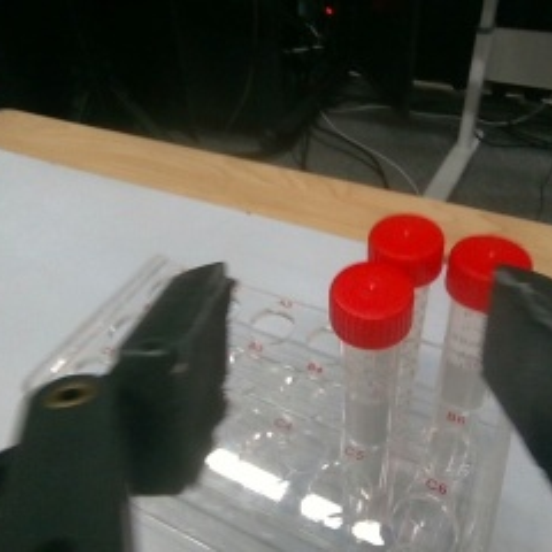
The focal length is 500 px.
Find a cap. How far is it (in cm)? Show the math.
Position in the image: (403, 235)
Edge pixels: (375, 225), (439, 262)
Size in pixels = sqrt((439 - 375)**2 + (262 - 225)**2) = 74 px
Real size ~ 2.0 cm
Distance from the camera = focal length * real size / size in pixels = 500 * 2.0 / 74 = 13.5 cm
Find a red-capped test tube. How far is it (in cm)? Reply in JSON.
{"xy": [371, 293], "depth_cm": 12.1}
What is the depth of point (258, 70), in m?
1.44
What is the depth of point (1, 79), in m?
1.26
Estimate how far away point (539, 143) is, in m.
1.67
